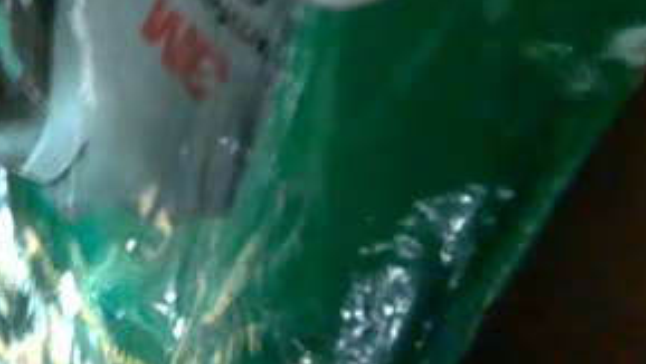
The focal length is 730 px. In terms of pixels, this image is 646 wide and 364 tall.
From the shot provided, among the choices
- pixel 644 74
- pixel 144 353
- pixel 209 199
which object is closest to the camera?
pixel 644 74

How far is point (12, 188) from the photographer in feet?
0.40

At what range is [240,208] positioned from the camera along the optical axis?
8.2 cm

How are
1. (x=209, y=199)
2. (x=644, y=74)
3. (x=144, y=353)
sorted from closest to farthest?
(x=644, y=74) → (x=209, y=199) → (x=144, y=353)

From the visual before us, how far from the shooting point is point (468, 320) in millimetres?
73

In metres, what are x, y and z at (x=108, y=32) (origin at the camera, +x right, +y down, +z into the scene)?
(-0.027, -0.019, 0.090)

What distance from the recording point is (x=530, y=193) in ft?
0.21

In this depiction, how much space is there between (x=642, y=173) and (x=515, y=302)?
22mm

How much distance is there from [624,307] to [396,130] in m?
0.03

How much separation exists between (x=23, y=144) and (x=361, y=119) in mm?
71

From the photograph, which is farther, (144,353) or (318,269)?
(144,353)

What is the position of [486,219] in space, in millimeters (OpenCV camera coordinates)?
(15, 3, 67)

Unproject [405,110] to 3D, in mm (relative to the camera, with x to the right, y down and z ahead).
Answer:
(7, -6, 65)

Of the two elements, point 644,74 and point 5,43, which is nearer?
point 644,74

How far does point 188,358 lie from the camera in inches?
3.86

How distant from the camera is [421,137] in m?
0.07

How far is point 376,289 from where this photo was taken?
0.241 feet

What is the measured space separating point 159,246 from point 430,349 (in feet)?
0.13

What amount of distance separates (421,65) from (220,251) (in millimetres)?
36

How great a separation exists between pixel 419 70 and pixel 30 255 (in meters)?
0.09

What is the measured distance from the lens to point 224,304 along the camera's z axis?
3.48 inches

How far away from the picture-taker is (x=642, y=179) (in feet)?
0.22

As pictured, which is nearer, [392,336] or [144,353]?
[392,336]
